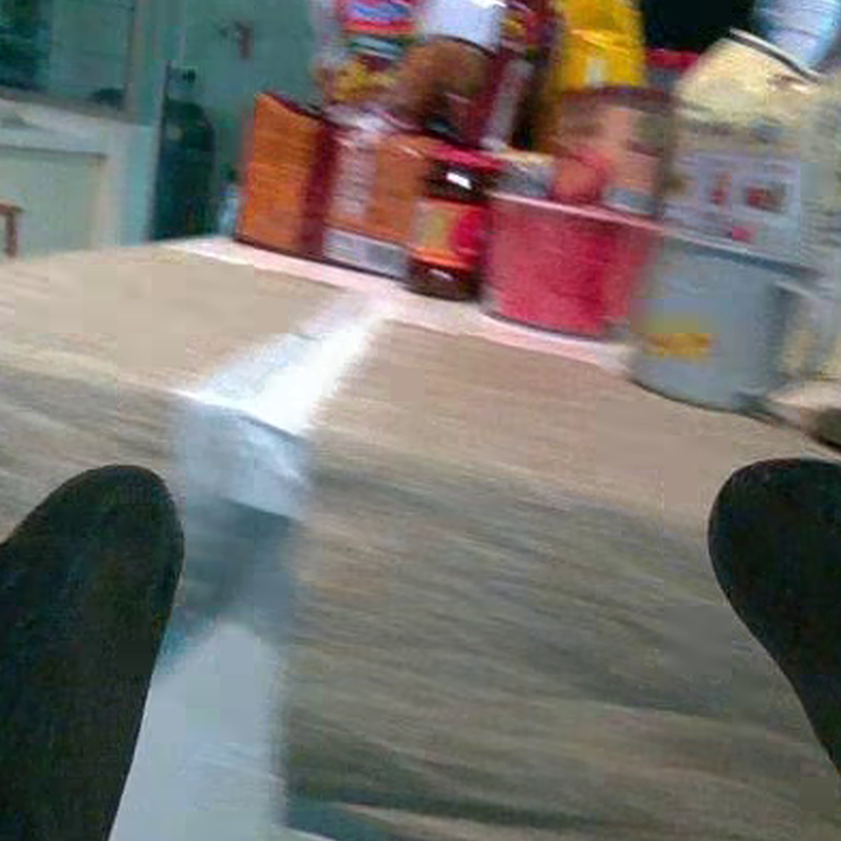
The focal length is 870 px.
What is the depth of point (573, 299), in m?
0.569
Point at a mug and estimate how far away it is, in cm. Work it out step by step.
Location: (724, 312)
Opposite edges: (638, 306), (827, 353)
Size in the image = sqrt((827 - 638)^2 + (353 - 306)^2) = 195 px
Real size: about 9.6 cm
Distance from the camera = focal length * real size / size in the image = 870 * 9.6 / 195 = 42.8 cm
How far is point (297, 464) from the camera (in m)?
0.290
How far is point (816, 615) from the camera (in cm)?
8.3
